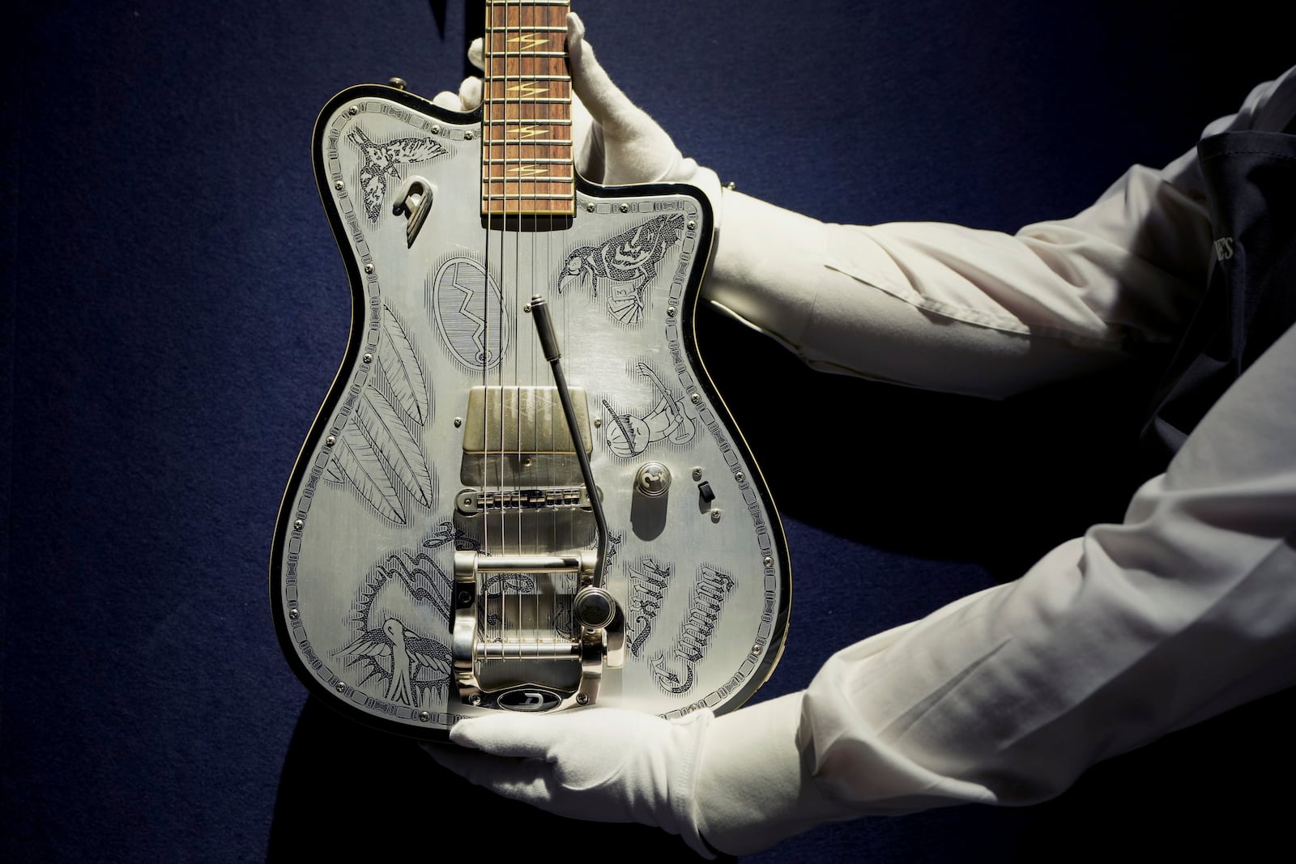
1. The point at x=994, y=714 nearer to the lens than the white cotton glove near x=606, y=127? Write 1 for yes and 0 for no.
1
2. Could you estimate how far the silver metal guitar body near x=499, y=464 is from the camera?
It's about 63.4 centimetres away.
3. Give me the range from the camera to the point at x=1161, y=568.
The depth is 49.3 centimetres.
4. What's the distance from my viewpoint to the point at x=1272, y=640?
It's roughly 48.9 centimetres from the lens.
5. Check whether the distance from the camera to the point at x=1195, y=570 is below 100 centimetres. Write 1 for yes and 0 for no.
1
